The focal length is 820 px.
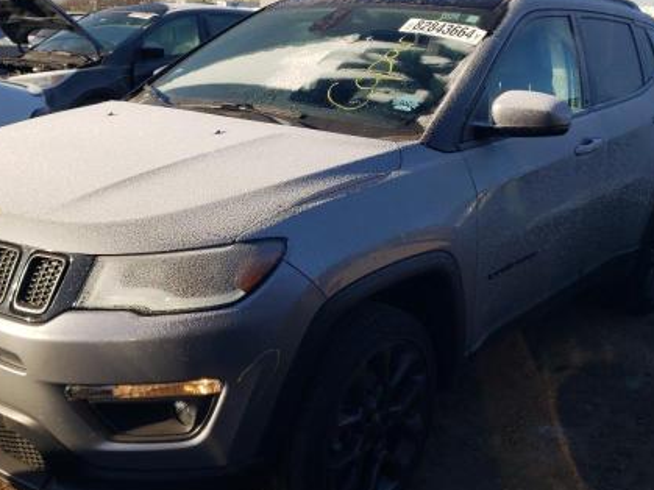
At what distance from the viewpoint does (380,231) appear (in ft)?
8.16

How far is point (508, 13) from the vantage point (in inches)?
132

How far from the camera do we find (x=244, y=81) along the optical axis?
3502mm

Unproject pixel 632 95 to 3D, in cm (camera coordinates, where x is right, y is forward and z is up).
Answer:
(157, 429, 76)

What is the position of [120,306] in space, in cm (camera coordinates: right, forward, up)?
(-53, 207, -16)

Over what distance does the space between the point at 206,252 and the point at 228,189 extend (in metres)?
0.30

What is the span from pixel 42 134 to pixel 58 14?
518 cm

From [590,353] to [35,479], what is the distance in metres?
3.16

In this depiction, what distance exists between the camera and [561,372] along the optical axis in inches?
165

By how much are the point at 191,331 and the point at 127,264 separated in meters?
0.25

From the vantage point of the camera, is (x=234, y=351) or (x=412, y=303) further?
(x=412, y=303)

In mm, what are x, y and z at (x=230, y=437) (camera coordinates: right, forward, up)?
(-256, 2141, -510)

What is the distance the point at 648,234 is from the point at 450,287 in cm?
222

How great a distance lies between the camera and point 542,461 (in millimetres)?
3316

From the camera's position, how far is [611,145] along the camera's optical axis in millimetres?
3910

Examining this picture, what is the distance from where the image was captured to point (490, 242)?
119 inches

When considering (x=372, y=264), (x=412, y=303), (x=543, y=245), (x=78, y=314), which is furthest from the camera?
(x=543, y=245)

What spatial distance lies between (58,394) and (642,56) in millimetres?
3737

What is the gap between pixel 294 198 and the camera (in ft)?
7.67

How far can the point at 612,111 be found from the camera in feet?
13.2

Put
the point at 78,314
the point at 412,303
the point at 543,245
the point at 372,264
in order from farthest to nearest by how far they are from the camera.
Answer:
the point at 543,245, the point at 412,303, the point at 372,264, the point at 78,314

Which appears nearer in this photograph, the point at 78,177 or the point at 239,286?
the point at 239,286
